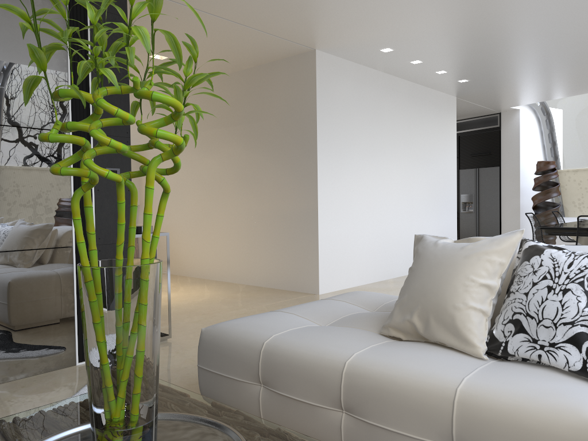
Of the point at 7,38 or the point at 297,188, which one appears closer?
the point at 7,38

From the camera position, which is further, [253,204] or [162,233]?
[253,204]

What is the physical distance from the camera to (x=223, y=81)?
712cm

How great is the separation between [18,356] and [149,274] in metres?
2.53

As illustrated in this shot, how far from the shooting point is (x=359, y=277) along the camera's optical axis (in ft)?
22.0

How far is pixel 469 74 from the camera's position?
726 cm

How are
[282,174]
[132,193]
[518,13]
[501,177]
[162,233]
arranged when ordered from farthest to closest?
[501,177] > [282,174] > [518,13] > [162,233] > [132,193]

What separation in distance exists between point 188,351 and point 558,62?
6034 mm

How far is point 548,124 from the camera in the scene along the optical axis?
34.5 feet

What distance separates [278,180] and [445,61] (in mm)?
2657

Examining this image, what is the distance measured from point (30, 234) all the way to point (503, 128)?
9.49m

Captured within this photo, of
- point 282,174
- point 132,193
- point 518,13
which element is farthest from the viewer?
point 282,174

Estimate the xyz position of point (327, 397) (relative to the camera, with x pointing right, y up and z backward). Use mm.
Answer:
(132, -706, -2031)

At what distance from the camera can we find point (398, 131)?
7392 millimetres

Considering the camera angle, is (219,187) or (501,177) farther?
(501,177)

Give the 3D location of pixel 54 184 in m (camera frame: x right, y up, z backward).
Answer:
(-1.58, 0.24, -3.36)

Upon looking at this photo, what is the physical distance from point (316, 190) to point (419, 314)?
397 cm

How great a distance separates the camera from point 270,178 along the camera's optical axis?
6557mm

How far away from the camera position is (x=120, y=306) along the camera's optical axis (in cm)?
118

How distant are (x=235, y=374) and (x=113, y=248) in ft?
5.66

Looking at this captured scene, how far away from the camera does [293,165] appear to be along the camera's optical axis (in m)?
6.29

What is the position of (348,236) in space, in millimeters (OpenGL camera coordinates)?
(701, -209, -6514)

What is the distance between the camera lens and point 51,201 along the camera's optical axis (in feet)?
11.0
